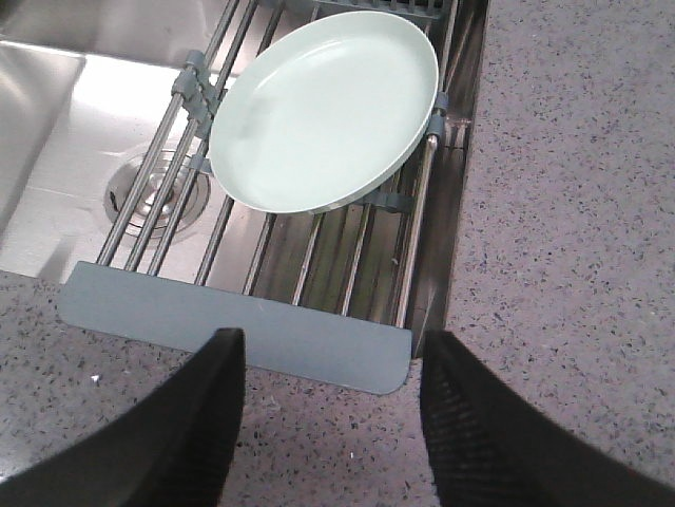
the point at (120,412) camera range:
10.4 in
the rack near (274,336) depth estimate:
10.8 in
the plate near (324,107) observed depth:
16.4 in
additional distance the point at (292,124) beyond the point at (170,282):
4.9 in
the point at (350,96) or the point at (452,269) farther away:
The point at (350,96)
